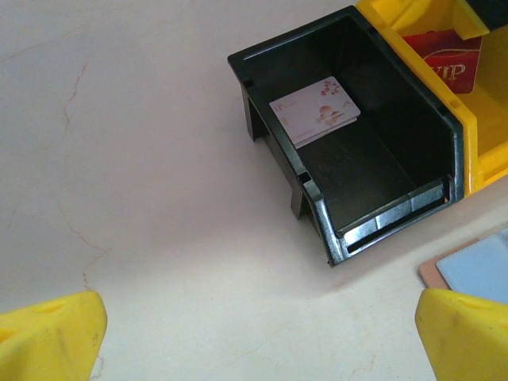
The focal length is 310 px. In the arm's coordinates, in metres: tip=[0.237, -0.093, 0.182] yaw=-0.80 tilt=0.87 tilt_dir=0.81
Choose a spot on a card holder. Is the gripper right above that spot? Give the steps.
Card holder: pixel (480, 271)
Spot straight below the gripper: (270, 320)
Offset right in the image ≈ 0.166 m
Offset up in the image ≈ 0.034 m
Image right, in the arm's axes = (cos(yaw), sin(yaw)) = (cos(-0.80), sin(-0.80)) = (0.697, -0.717)
Image up, in the arm's axes = (-sin(yaw), cos(yaw)) = (0.717, 0.697)
Move = offset right × image right + offset up × image up = 0.166 × (0.697, -0.717) + 0.034 × (0.717, 0.697) = (0.140, -0.095) m
New position = tip + move = (0.237, -0.093) + (0.140, -0.095) = (0.377, -0.188) m
Length of the move = √(0.140² + (-0.095)²) = 0.169 m
Lined up (within 0.02 m)? 0.169 ≥ 0.02, so no
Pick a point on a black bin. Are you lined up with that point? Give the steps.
Black bin: pixel (381, 223)
Spot straight below the gripper: (270, 320)
Offset right in the image ≈ 0.085 m
Offset up in the image ≈ 0.065 m
Image right, in the arm's axes = (cos(yaw), sin(yaw)) = (cos(-0.80), sin(-0.80)) = (0.697, -0.717)
Image up, in the arm's axes = (-sin(yaw), cos(yaw)) = (0.717, 0.697)
Move = offset right × image right + offset up × image up = 0.085 × (0.697, -0.717) + 0.065 × (0.717, 0.697) = (0.106, -0.016) m
New position = tip + move = (0.237, -0.093) + (0.106, -0.016) = (0.343, -0.109) m
Length of the move = √(0.106² + (-0.016)²) = 0.107 m
Lined up (within 0.02 m)? 0.107 ≥ 0.02, so no
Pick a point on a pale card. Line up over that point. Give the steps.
Pale card: pixel (315, 111)
Spot straight below the gripper: (270, 320)
Offset right in the image ≈ 0.049 m
Offset up in the image ≈ 0.188 m
Image right, in the arm's axes = (cos(yaw), sin(yaw)) = (cos(-0.80), sin(-0.80)) = (0.697, -0.717)
Image up, in the arm's axes = (-sin(yaw), cos(yaw)) = (0.717, 0.697)
Move = offset right × image right + offset up × image up = 0.049 × (0.697, -0.717) + 0.188 × (0.717, 0.697) = (0.169, 0.096) m
New position = tip + move = (0.237, -0.093) + (0.169, 0.096) = (0.406, 0.003) m
Length of the move = √(0.169² + 0.096²) = 0.194 m
Lined up already (within 0.02 m)? 0.194 ≥ 0.02, so no
